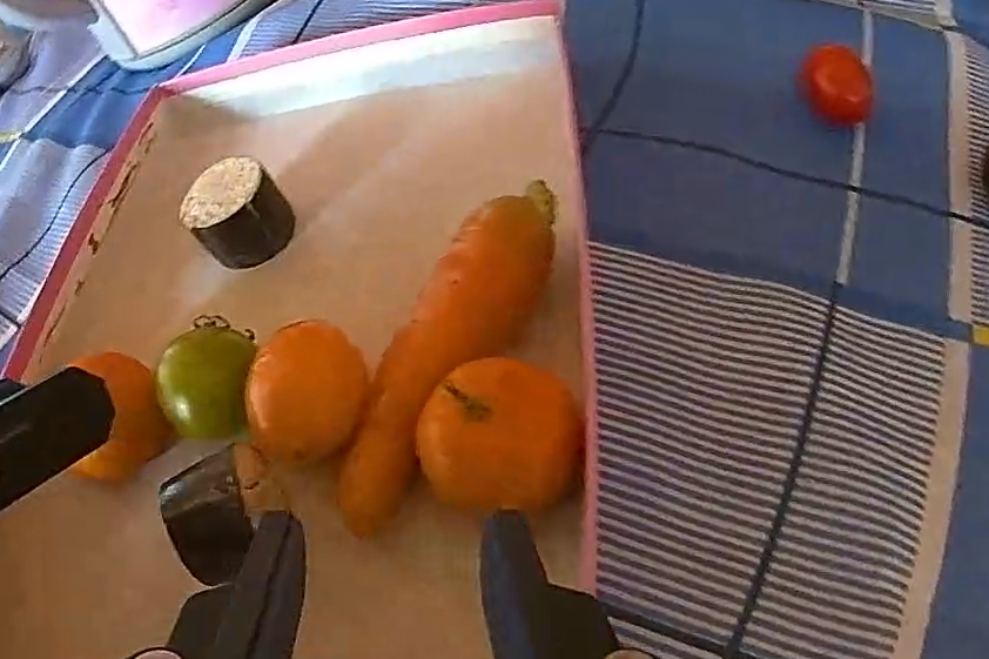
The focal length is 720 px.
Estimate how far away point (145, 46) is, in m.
0.390
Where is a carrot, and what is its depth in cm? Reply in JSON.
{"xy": [455, 317], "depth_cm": 18.4}
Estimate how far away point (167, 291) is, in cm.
26.2
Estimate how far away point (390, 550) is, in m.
0.176
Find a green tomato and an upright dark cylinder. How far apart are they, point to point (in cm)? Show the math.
Green tomato: at (204, 382), depth ≈ 19.7 cm
Upright dark cylinder: at (237, 217), depth ≈ 23.8 cm
Offset in the image plane ≈ 5.3 cm
Depth offset = 23.8 - 19.7 = 4.1 cm
Total distance = √(offset in the image plane² + depth offset²) = √(5.3² + 4.1²) = 6.7 cm
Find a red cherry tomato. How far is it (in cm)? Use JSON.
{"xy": [836, 82], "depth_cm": 20.2}
